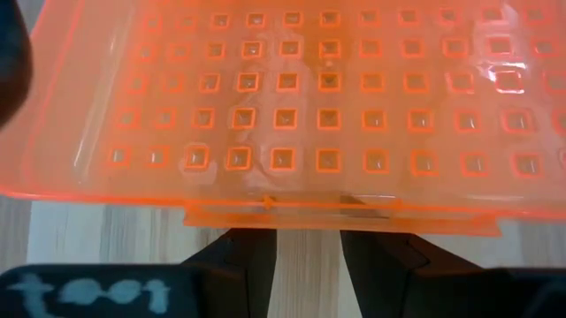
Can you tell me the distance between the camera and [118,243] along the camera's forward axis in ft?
0.517

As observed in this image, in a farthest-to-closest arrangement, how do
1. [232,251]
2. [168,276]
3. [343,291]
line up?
[343,291], [232,251], [168,276]

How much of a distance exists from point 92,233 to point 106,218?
0.038ft

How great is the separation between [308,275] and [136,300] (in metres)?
0.125

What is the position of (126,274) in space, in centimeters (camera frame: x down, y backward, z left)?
(1.4, -3.6, 2.0)

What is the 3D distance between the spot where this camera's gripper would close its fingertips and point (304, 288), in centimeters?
6.1

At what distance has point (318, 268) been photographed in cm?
14.9

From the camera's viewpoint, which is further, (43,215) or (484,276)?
(43,215)

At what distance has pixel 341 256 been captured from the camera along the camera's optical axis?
5.87 inches

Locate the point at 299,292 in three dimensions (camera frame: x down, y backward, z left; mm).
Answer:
(68, -149, -7)

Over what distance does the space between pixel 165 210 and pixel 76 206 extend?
0.174 ft

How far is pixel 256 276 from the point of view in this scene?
6.3 cm

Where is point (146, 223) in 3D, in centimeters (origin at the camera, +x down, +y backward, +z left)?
(3.4, -15.8, 7.7)

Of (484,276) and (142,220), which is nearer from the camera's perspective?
(484,276)

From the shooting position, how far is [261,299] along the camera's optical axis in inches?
2.77

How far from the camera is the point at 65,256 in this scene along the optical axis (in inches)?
6.25

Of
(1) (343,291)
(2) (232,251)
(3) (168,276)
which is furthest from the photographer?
(1) (343,291)

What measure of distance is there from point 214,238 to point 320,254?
0.057m

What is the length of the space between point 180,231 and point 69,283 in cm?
12.7

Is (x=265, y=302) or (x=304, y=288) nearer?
(x=265, y=302)

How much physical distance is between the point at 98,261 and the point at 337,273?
13.1 cm

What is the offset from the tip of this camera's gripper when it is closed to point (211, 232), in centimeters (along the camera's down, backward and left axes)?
(1.9, -4.5, 5.0)

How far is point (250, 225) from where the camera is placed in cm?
8.2

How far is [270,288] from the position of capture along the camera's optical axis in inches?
3.49

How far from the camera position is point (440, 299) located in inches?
1.95

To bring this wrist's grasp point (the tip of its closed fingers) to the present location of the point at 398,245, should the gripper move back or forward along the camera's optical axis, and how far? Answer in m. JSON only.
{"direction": "back", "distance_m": 0.041}

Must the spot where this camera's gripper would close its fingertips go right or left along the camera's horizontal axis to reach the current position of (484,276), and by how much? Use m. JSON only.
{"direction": "right", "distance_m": 0.018}
